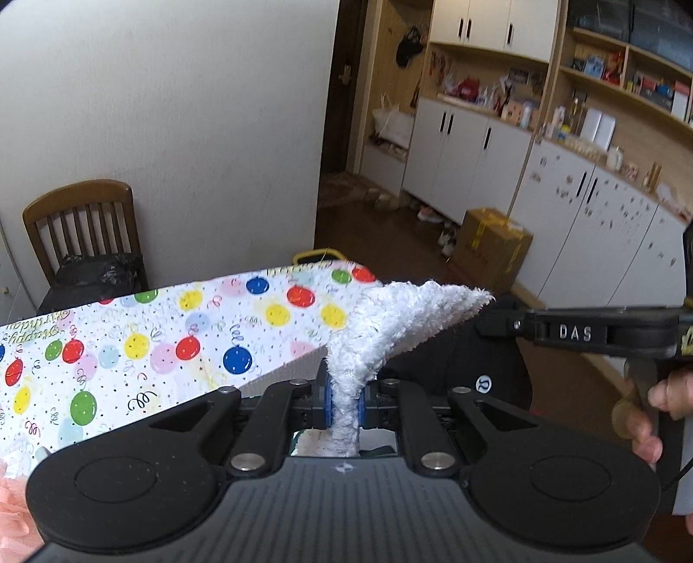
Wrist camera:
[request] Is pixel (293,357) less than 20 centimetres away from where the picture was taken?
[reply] no
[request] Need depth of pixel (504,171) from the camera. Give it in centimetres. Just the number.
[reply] 171.1
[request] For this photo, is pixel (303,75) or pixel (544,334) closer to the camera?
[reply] pixel (544,334)
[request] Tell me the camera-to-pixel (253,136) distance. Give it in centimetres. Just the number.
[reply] 101.4
